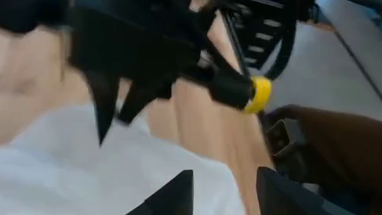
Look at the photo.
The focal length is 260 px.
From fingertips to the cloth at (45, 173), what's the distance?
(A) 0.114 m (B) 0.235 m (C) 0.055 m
B
